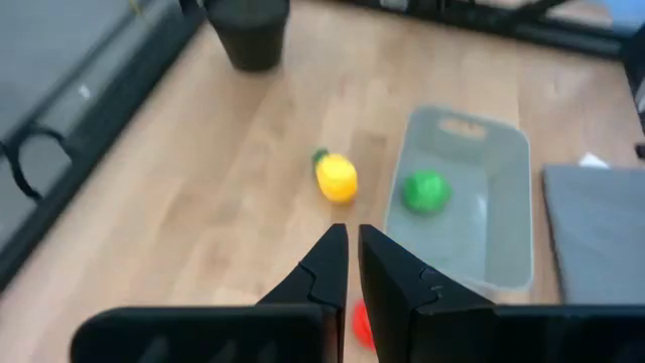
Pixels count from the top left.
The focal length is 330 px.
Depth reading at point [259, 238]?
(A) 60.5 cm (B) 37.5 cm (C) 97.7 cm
B
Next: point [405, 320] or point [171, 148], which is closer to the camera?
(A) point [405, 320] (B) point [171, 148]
A
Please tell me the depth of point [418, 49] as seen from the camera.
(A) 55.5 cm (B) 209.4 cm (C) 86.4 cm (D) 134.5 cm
A
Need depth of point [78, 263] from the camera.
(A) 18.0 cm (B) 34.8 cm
B
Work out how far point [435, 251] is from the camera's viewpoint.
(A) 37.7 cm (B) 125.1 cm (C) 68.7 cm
A
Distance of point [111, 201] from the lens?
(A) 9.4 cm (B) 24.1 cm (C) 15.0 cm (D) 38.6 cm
D
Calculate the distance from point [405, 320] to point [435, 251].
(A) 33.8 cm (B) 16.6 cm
A
